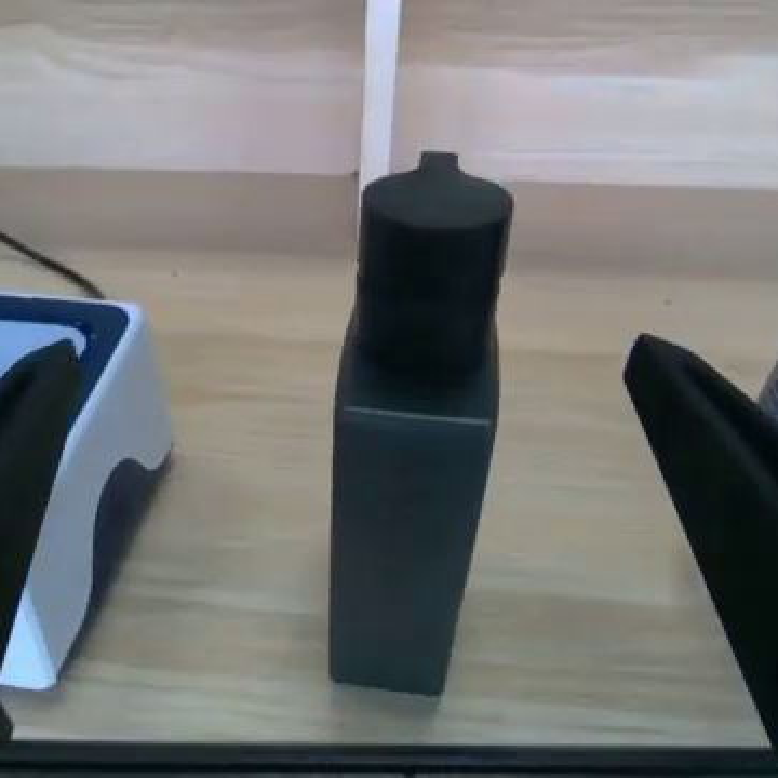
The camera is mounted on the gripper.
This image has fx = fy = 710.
How long is the round black cap physically?
Answer:
1.9 in
For a two-finger grasp, how wide is the round black cap?
Answer:
1.1 in
Work out how far the round black cap is from the camera's viewpoint.
Answer:
5.1 in
